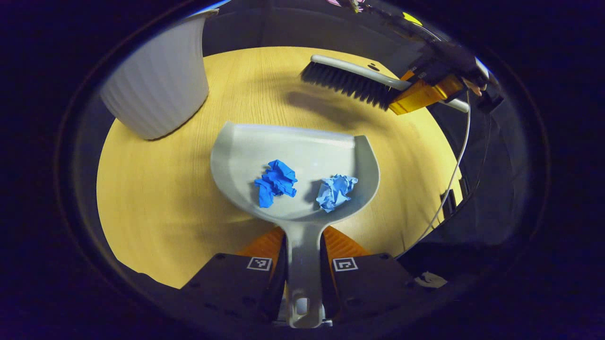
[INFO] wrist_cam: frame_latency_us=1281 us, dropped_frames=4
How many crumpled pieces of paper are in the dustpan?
Two

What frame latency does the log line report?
The log line reports a frame latency of 1281 us.

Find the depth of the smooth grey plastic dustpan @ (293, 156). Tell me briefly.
That's 17.2cm.

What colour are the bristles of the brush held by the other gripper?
Black

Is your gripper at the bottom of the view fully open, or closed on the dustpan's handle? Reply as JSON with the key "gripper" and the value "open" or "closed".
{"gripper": "closed"}

